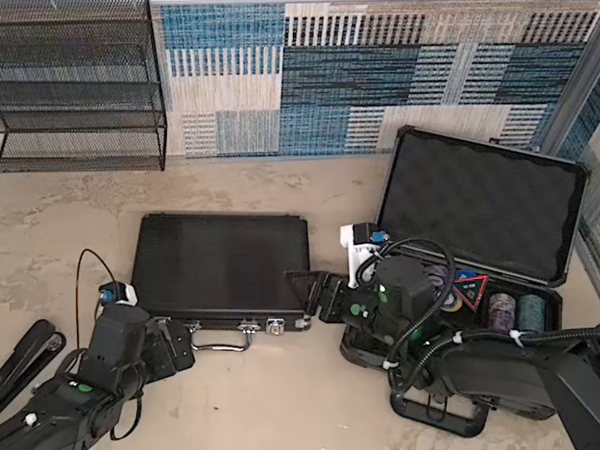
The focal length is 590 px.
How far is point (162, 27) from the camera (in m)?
1.04
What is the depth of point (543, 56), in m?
1.09
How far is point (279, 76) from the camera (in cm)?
112.0
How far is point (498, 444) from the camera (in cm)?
86.4
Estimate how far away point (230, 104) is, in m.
1.17
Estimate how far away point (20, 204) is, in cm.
117.6
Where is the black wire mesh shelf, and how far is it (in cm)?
(45, 82), 111.8 cm
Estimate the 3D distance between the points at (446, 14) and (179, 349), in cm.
72.4
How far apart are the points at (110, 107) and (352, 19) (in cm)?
48.9
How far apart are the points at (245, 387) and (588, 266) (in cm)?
69.8
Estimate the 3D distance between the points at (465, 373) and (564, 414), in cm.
15.1
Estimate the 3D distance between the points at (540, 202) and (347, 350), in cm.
42.0
